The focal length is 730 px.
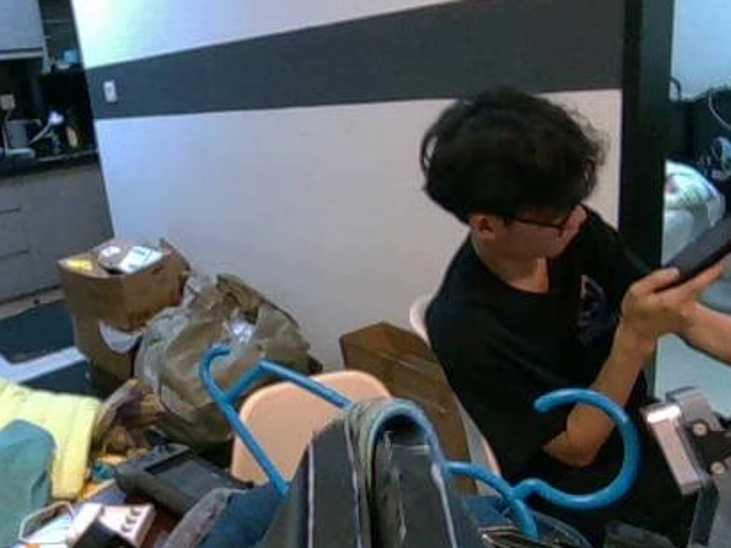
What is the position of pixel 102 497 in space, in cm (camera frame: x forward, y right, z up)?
(78.9, -29.8, -25.4)

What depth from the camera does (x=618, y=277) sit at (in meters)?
1.020

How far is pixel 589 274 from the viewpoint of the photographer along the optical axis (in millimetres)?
1021

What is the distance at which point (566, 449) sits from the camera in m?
0.992

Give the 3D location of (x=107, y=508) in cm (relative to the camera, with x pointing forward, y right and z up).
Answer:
(73.9, -27.4, -24.9)

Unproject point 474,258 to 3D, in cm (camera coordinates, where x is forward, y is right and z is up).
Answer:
(102.0, 15.0, 2.2)

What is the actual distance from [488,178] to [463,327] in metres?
0.231

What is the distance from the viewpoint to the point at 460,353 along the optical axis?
1.024 meters

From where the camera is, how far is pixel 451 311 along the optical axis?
3.400ft

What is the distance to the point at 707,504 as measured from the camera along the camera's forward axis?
0.347m

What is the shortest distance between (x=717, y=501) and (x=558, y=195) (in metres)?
0.588

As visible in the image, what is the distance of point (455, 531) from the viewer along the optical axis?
0.083m

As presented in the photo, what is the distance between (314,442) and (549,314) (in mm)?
938

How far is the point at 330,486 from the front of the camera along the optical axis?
0.088 metres

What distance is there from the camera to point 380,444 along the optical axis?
9.7 centimetres

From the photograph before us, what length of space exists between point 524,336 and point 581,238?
0.154 metres
